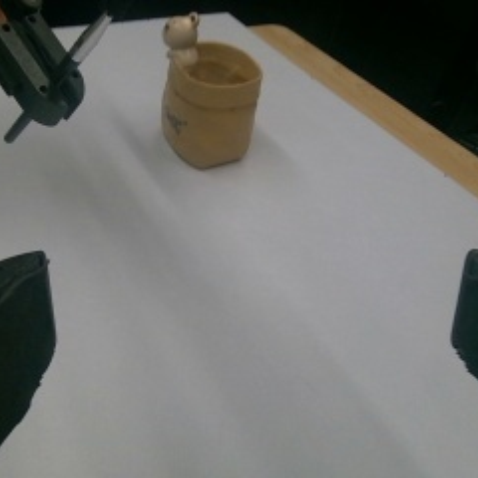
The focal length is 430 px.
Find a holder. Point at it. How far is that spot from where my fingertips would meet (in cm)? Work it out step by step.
Where the fingertips would meet: pixel (246, 264), depth ≈ 11.2 cm
Holder: pixel (212, 106), depth ≈ 32.4 cm
Forward = object depth - fingertip depth = 32.4 - 11.2 = 21.2 cm
Right of the fingertips ≈ -0.9 cm
Down from the fingertips ≈ -10.6 cm
Total distance = sqrt(forward^2 + right^2 + down^2) = sqrt(21.2^2 + (-0.9)^2 + (-10.6)^2) = 23.7 cm
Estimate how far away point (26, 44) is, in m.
0.179
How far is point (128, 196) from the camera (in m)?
0.334
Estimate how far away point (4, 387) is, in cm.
6.9
